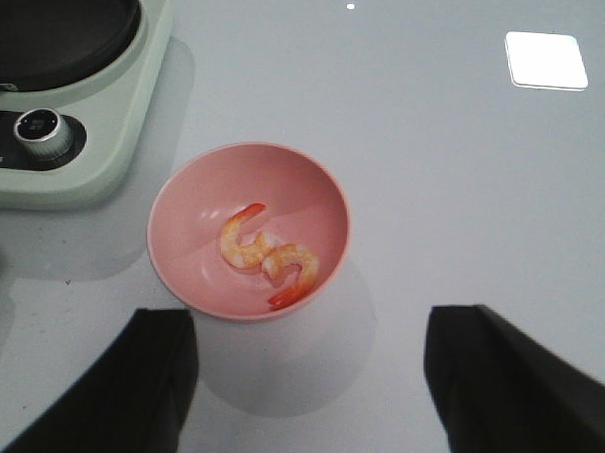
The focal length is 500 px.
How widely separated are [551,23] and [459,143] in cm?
20.3

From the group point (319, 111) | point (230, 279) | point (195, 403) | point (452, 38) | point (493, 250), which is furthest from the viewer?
point (452, 38)

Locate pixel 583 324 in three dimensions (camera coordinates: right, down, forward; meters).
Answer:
(0.203, 0.071, 0.365)

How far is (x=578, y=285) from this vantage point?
14.94 inches

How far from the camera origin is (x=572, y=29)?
520mm

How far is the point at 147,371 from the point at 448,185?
368 millimetres

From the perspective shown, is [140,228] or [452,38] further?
[452,38]

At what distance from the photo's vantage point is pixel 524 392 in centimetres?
8.5

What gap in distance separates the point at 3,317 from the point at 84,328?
5.9 centimetres

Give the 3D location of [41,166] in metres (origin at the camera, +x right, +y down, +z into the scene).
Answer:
(-0.182, -0.042, 0.348)

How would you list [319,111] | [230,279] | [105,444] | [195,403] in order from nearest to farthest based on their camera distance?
[105,444], [195,403], [230,279], [319,111]

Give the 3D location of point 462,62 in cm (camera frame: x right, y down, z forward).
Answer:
(15.9, -16.3, 49.2)

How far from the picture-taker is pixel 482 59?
1.624ft

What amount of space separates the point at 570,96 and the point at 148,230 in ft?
1.327

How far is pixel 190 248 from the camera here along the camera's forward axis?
366 millimetres

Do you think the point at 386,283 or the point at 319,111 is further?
the point at 319,111

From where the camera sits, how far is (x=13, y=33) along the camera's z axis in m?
0.417

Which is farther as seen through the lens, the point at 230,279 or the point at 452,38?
the point at 452,38

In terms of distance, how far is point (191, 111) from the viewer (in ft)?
1.489

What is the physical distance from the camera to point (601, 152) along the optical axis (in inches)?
17.37

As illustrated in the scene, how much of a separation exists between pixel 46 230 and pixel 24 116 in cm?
9.3

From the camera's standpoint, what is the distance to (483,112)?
462 millimetres

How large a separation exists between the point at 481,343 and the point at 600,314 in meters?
0.329
